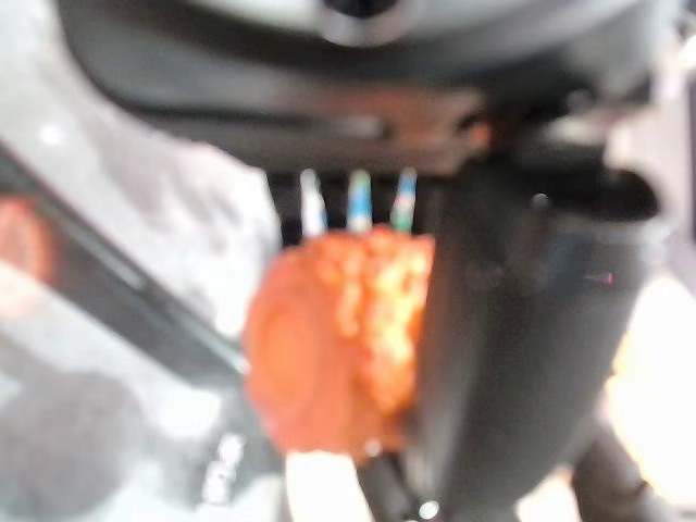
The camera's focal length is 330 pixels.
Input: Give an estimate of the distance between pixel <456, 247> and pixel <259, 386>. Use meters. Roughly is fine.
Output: 0.11
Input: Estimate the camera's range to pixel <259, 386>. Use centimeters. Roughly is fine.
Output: 14
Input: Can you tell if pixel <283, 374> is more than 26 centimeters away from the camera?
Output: No
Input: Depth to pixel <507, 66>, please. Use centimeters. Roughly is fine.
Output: 4
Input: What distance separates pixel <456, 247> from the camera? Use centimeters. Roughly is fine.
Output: 7
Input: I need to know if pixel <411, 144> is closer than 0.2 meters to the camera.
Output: Yes
